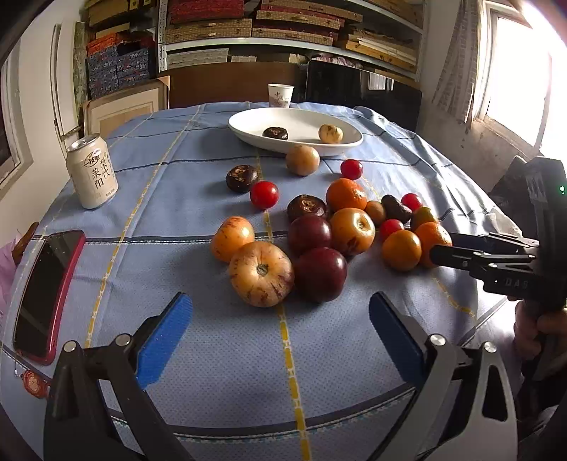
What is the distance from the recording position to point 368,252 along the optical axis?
0.659ft

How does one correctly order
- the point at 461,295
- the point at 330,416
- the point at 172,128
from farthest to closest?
the point at 172,128, the point at 461,295, the point at 330,416

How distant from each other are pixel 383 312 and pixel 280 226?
0.145m

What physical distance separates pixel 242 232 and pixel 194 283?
2.22 inches

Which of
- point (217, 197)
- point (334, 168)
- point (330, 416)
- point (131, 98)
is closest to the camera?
point (330, 416)

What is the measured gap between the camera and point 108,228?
19.2cm

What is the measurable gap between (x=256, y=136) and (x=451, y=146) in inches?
65.18

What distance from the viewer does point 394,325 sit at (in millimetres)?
78

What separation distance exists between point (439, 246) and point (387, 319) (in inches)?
4.86

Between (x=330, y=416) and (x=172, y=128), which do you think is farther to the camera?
(x=172, y=128)

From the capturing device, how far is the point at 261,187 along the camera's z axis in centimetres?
22.3

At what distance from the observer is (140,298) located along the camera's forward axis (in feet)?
0.465

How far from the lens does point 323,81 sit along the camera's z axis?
1.119m

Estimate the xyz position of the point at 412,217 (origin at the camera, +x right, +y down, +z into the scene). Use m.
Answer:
(0.151, -0.016, 0.223)

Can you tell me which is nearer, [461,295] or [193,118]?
[461,295]

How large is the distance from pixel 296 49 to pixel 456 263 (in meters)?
1.565

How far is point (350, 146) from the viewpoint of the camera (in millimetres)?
316

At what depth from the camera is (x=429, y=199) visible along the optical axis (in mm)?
301

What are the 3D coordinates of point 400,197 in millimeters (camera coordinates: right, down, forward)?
(175, -49, 291)

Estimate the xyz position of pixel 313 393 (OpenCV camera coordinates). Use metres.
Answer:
(0.018, 0.095, 0.101)

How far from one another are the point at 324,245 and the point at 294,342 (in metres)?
0.081

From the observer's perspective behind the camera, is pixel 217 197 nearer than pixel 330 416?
No

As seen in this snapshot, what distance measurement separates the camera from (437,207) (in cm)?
28.6
